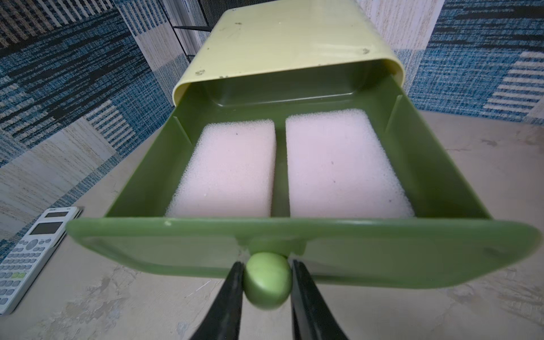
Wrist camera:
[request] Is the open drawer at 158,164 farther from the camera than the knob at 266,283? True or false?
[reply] true
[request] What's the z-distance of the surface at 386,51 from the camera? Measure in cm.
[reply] about 14.9 centimeters
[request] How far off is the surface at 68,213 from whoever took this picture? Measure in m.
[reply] about 0.385 meters
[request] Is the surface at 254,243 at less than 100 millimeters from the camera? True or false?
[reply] true
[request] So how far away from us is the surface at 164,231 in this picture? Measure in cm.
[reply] about 8.9 centimeters
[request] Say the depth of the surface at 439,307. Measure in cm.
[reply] about 22.0 centimeters
